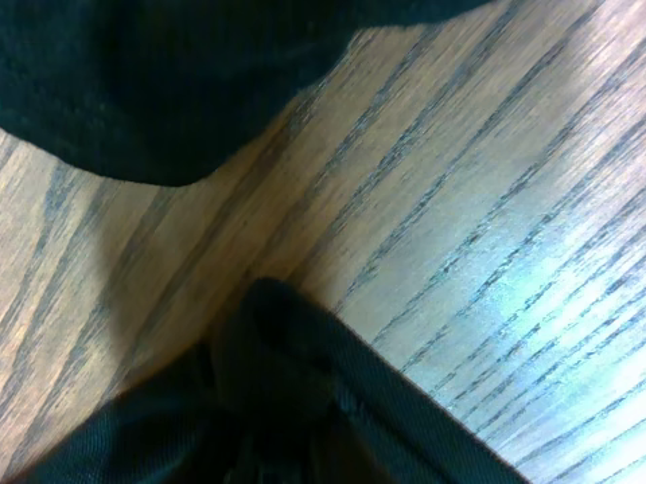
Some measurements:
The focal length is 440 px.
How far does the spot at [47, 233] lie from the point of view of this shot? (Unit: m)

0.086m.

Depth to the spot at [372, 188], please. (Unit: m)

0.085m.

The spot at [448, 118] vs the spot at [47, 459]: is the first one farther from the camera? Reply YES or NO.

NO.

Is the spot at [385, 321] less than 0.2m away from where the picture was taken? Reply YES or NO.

YES.

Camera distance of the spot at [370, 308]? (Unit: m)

0.093m.

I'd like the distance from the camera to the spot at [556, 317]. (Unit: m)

0.095m.

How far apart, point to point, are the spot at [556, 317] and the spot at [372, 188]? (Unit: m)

0.047m.

